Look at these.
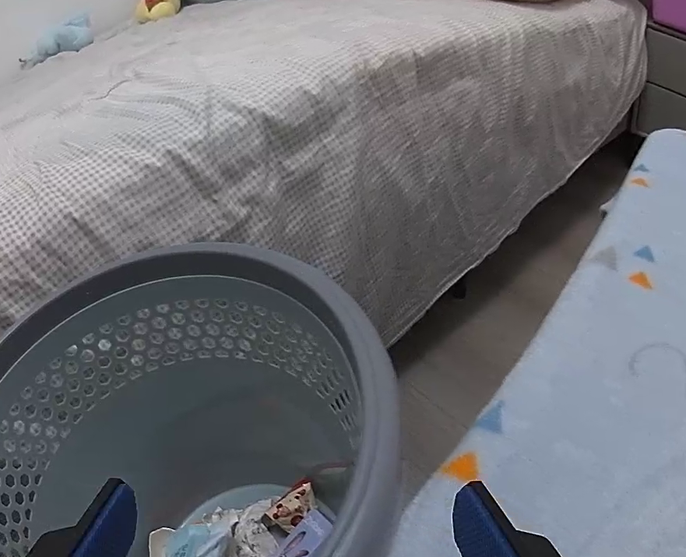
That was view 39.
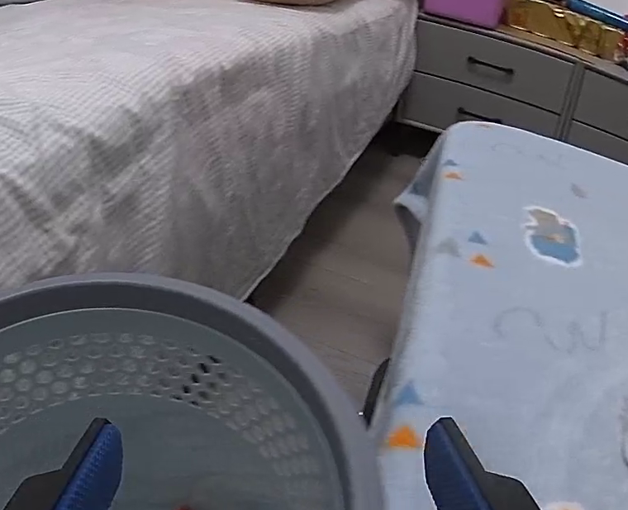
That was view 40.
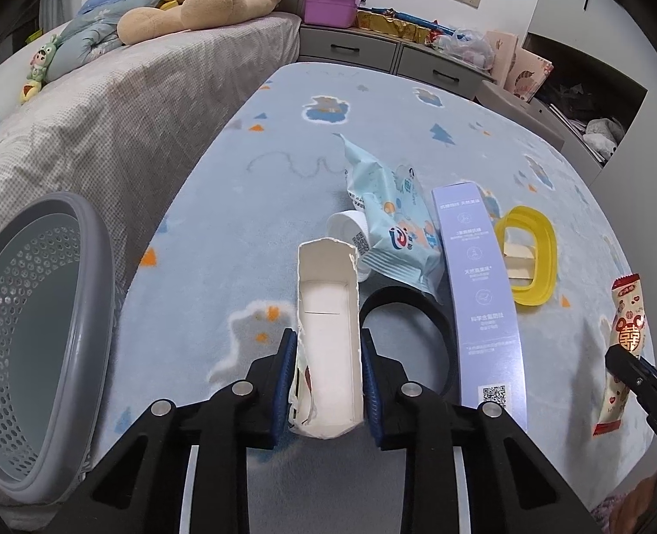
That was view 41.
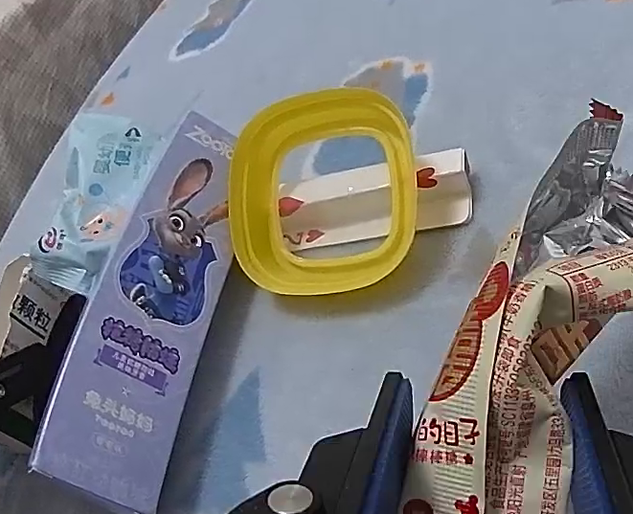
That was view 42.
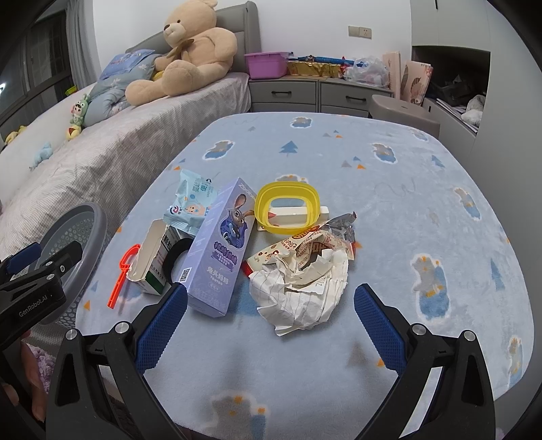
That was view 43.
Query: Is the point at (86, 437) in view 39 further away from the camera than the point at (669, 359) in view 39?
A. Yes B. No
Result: A
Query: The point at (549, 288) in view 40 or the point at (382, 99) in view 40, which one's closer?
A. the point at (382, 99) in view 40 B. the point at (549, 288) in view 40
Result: B
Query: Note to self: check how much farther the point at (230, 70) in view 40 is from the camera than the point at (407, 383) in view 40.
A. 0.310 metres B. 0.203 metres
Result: A
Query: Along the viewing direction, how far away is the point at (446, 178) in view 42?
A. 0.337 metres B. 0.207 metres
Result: B
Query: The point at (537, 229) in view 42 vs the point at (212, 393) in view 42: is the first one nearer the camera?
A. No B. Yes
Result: B
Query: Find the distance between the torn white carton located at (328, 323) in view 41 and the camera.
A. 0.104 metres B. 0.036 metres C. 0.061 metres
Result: A
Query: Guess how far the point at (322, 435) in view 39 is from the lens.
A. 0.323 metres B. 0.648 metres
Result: A
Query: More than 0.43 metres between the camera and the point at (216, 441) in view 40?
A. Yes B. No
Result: B
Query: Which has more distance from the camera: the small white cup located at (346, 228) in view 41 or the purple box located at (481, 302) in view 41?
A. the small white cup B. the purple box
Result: A
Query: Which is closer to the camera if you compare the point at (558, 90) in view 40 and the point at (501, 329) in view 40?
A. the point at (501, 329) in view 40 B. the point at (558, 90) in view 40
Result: A
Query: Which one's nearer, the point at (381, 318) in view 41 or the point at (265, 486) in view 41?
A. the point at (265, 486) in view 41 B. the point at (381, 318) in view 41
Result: A
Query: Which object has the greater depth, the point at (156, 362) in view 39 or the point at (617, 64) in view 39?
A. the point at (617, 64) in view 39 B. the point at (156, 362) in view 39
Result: A
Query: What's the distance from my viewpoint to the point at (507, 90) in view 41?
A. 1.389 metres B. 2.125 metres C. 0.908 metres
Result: C
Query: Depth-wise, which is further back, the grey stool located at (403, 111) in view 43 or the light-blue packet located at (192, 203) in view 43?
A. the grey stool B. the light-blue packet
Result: A
